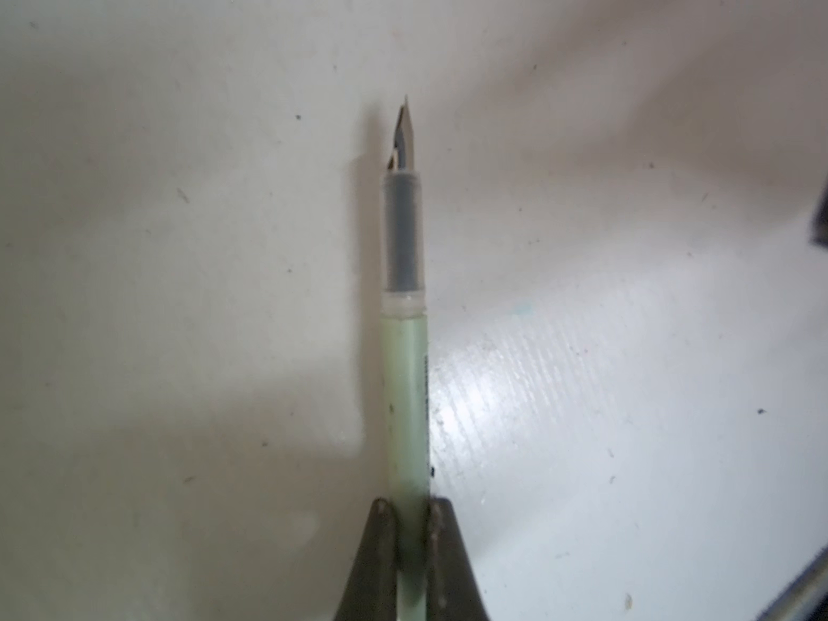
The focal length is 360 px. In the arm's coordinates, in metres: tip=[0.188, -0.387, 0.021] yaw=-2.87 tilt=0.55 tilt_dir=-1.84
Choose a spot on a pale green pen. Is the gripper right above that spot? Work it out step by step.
Pale green pen: at (404, 308)
Where the gripper would land: (409, 523)
Offset right in the image ≈ -0.002 m
Offset up in the image ≈ 0.052 m
Image right, in the arm's axes = (cos(yaw), sin(yaw)) = (cos(-2.87), sin(-2.87)) = (-0.963, -0.268)
Image up, in the arm's axes = (-sin(yaw), cos(yaw)) = (0.268, -0.963)
Move = offset right × image right + offset up × image up = -0.002 × (-0.963, -0.268) + 0.052 × (0.268, -0.963) = (0.016, -0.050) m
New position = tip + move = (0.188, -0.387) + (0.016, -0.050) = (0.204, -0.437) m
Length of the move = √(0.016² + (-0.050)²) = 0.052 m
Lined up (within 0.02 m)? 0.052 ≥ 0.02, so no
